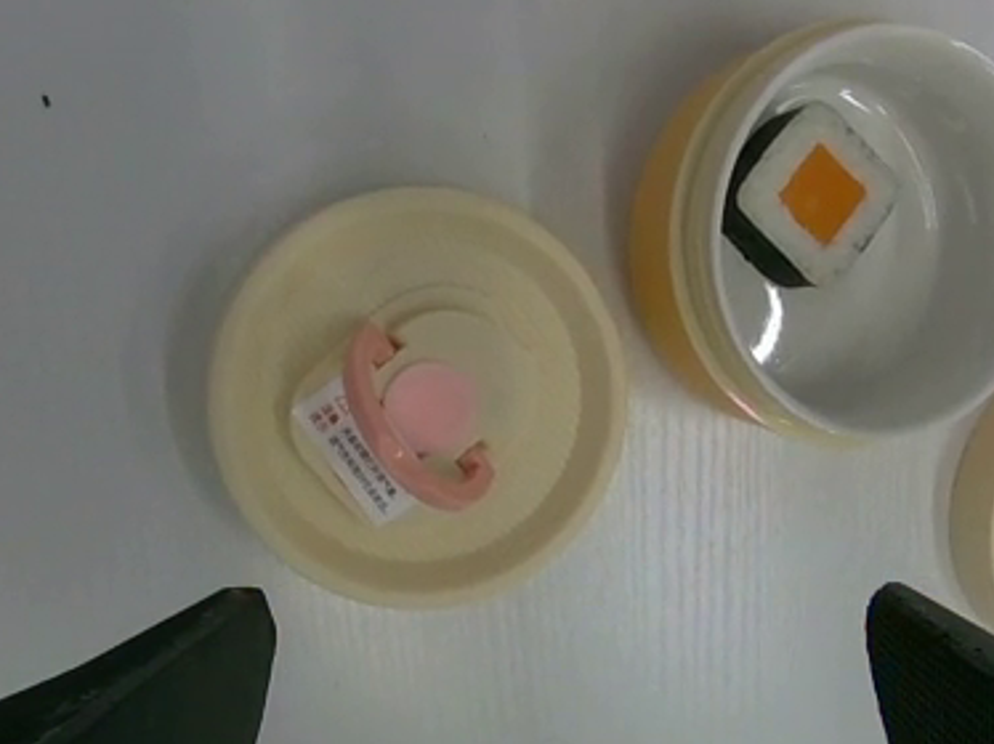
Q: Interpolating halfway from the pink handle toward the sushi roll, is the new point to the left or right of where you started?
A: right
Q: For someone facing the camera, would it be right to tell them the sushi roll is on their left compared to the pink handle?
A: yes
